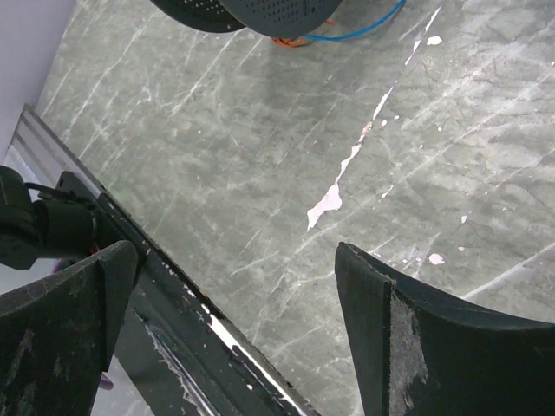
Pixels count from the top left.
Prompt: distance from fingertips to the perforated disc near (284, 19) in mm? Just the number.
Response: 175

